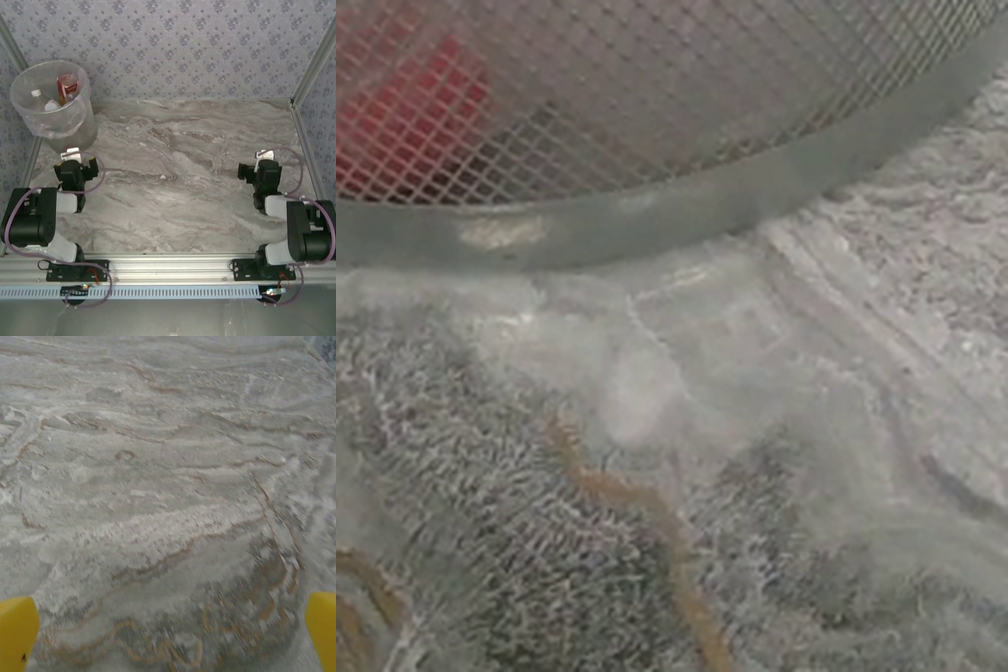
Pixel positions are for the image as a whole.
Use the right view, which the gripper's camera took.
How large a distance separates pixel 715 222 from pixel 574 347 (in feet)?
0.102

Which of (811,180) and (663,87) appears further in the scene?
(811,180)

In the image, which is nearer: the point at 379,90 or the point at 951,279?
the point at 379,90

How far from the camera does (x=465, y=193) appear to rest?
0.184 metres

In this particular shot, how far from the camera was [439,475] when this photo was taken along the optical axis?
0.573ft

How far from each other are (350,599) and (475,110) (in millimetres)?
67

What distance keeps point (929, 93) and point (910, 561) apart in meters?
0.079

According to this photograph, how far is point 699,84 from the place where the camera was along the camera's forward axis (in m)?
0.174

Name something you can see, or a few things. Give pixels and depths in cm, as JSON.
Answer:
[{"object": "bottle", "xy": [395, 97], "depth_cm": 16.4}]

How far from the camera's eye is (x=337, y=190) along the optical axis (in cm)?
18.2

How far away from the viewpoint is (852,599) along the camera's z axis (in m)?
0.164

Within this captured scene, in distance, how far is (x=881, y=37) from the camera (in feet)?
0.604

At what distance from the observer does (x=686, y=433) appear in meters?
0.177

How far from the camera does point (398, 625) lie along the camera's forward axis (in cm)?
16.3

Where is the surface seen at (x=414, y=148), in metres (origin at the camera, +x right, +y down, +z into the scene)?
(-0.036, -0.026, 0.173)

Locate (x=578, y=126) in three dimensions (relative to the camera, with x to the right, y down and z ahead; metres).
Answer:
(-0.014, -0.030, 0.177)

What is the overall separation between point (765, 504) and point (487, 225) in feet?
0.197
